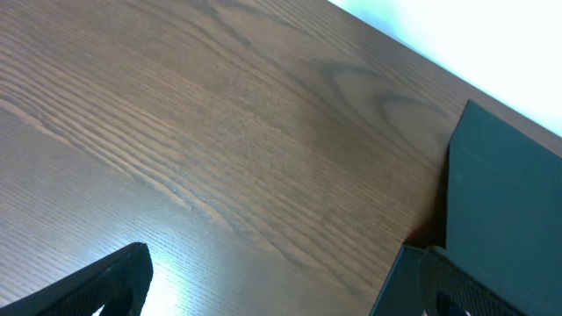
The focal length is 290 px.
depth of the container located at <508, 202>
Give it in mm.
383 millimeters
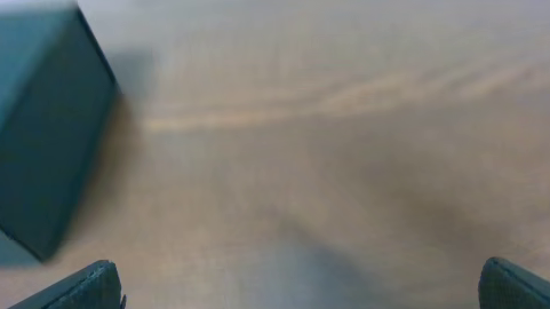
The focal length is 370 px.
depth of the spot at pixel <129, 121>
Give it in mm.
324 millimeters
